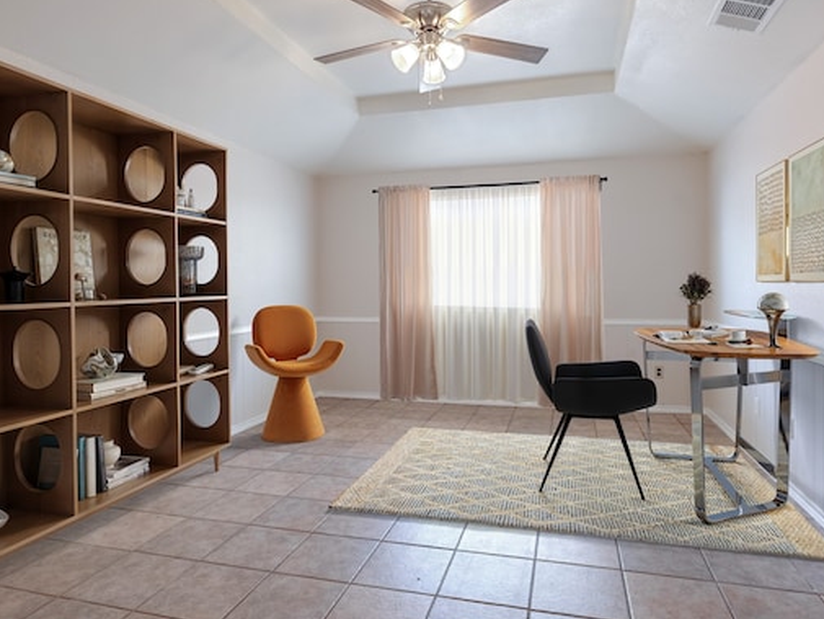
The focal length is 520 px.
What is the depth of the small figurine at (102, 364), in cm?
250.0
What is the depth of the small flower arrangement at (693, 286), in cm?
338.1
